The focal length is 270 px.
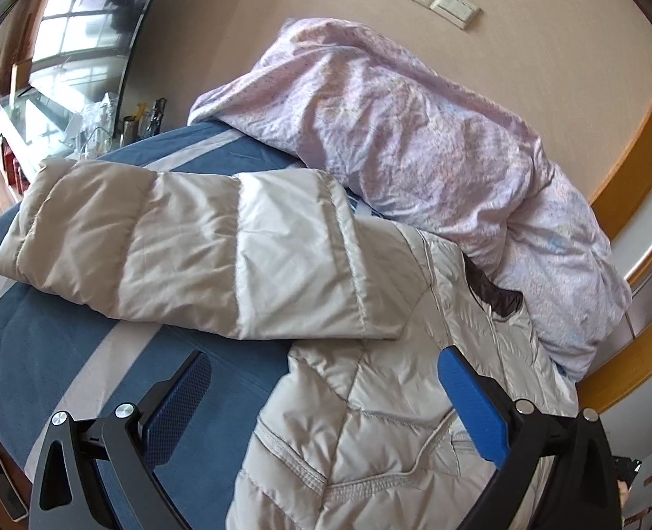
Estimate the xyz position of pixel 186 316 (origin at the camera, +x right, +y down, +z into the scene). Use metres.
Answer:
(-0.096, 0.035, 0.169)

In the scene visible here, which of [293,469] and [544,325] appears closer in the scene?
[293,469]

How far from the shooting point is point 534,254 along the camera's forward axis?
0.474 m

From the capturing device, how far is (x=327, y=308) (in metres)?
0.202

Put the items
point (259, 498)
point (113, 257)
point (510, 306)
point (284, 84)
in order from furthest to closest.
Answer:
point (510, 306) > point (284, 84) > point (113, 257) > point (259, 498)

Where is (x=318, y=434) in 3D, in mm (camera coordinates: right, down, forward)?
(-5, 106, 149)

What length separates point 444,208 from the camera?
0.418m

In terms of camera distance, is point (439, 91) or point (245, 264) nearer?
point (245, 264)

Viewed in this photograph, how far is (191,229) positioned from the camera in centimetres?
21.3

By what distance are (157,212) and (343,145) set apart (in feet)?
0.978

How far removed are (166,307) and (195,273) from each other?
0.035 m

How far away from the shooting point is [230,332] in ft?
0.596

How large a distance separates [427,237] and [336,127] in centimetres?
22.7

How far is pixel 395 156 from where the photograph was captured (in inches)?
15.93

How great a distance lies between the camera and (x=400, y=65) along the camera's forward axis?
0.398m

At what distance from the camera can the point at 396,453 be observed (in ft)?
0.495

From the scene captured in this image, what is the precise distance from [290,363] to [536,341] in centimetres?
55.0

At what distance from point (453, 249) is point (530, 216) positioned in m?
0.235

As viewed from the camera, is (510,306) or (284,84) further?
(510,306)

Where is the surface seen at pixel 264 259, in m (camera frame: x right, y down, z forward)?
(-0.049, -0.004, 0.215)

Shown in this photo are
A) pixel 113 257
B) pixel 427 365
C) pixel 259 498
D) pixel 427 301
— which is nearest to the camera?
pixel 259 498

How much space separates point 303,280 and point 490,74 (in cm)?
60.2

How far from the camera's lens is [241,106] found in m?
0.403
